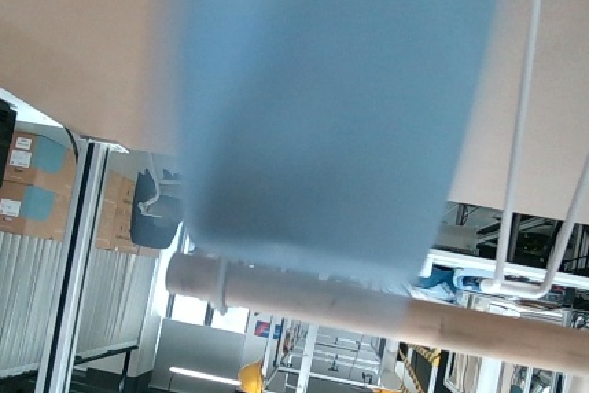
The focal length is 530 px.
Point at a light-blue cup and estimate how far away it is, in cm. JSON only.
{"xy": [321, 100], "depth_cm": 12.7}
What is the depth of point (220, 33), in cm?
12.9
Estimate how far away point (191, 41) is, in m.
0.13
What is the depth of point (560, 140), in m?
0.47
